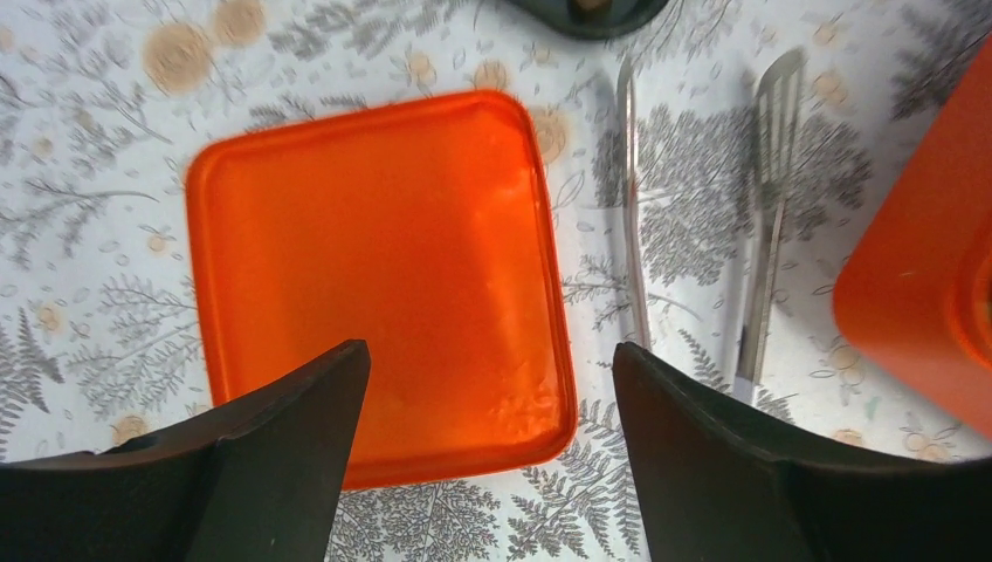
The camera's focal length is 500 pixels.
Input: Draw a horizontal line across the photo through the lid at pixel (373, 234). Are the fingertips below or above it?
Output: In the photo, the fingertips are below the lid at pixel (373, 234).
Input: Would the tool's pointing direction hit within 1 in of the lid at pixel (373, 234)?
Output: No
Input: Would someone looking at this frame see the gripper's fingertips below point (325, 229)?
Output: Yes.
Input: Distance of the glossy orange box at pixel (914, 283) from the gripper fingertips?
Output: Close to 148 mm.
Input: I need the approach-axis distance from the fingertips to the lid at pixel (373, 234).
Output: 106 mm more.
